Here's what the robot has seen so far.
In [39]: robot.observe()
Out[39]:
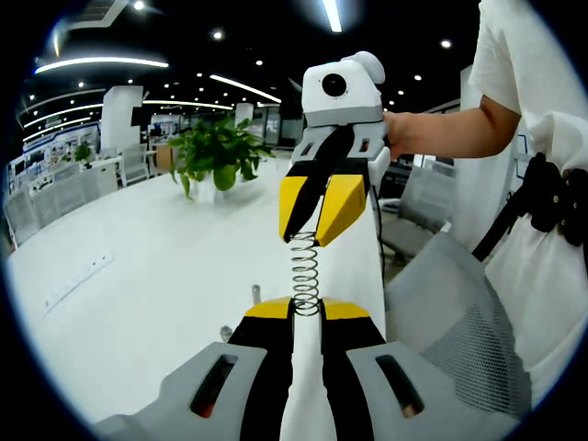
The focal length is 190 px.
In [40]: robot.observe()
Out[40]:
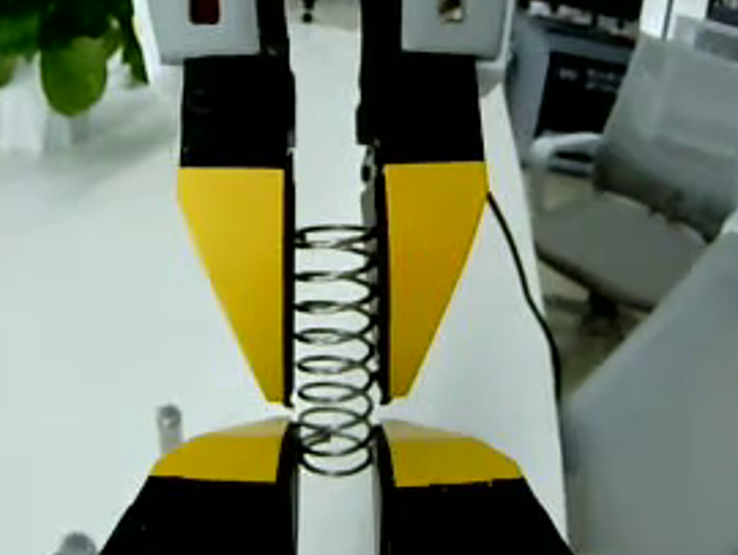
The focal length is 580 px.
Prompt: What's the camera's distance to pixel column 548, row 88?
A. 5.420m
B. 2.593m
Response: B. 2.593m

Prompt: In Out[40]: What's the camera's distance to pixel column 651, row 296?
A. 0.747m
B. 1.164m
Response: B. 1.164m

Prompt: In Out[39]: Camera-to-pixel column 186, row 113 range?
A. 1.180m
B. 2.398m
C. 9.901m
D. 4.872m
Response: D. 4.872m

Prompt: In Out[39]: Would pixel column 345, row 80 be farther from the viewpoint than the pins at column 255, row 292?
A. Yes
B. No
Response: B. No

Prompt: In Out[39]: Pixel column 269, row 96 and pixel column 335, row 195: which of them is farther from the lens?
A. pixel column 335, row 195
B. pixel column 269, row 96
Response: B. pixel column 269, row 96

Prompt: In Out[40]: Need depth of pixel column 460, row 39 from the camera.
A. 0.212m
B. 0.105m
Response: B. 0.105m

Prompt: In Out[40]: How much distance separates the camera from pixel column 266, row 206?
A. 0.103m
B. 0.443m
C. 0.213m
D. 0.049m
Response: A. 0.103m

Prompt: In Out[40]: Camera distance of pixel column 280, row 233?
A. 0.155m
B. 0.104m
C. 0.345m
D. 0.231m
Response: B. 0.104m

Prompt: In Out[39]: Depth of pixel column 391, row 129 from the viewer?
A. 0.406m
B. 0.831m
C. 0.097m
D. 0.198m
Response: D. 0.198m

